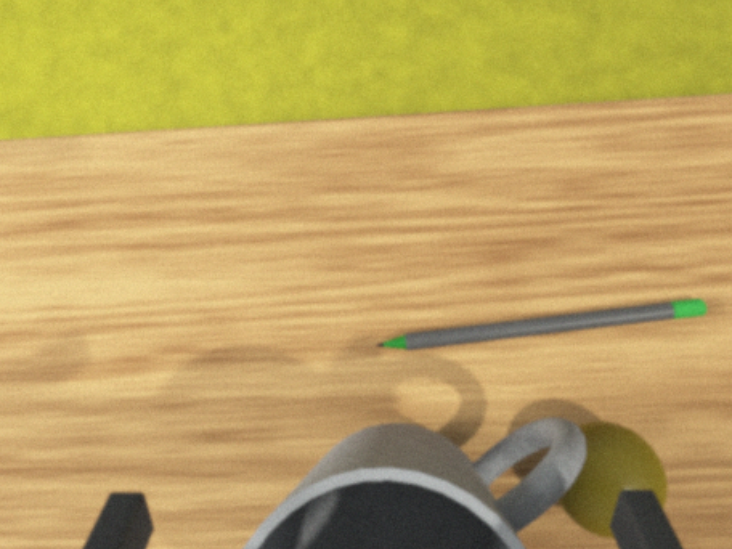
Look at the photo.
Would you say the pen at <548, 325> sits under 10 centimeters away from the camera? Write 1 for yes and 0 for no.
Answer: 0
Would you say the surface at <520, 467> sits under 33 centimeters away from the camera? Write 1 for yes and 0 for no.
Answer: 1
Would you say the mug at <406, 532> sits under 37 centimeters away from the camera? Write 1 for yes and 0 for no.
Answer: 1
